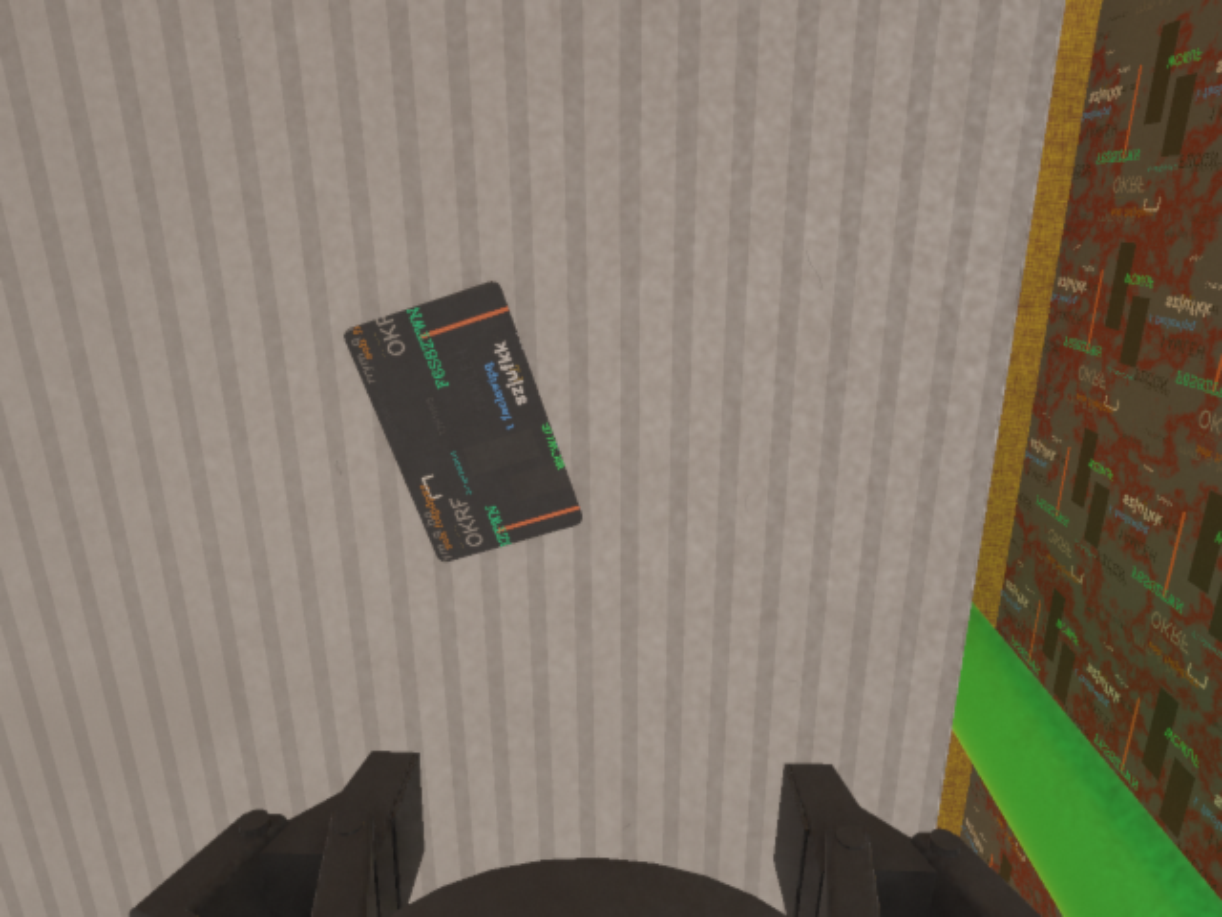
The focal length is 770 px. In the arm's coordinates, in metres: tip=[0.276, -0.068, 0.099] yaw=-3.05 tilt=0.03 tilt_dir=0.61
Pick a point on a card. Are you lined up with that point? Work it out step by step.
Card: pixel (464, 423)
Where the gripper would land: (619, 536)
Error right in the picture ≈ -0.052 m
Error up in the picture ≈ 0.039 m
Picture right, in the arm's axes = (cos(yaw), sin(yaw)) = (cos(-3.05), sin(-3.05)) = (-0.996, -0.091)
Picture up, in the arm's axes = (-sin(yaw), cos(yaw)) = (0.091, -0.996)
Move = error right * picture right + error up * picture up = -0.052 * (-0.996, -0.091) + 0.039 * (0.091, -0.996) = (0.055, -0.034) m
Target = tip + move = (0.276, -0.068) + (0.055, -0.034) = (0.331, -0.102) m
Distance to move = sqrt(0.055^2 + (-0.034)^2) = 0.065 m
Lined up (within 0.02 m)? 0.065 >= 0.02, so no
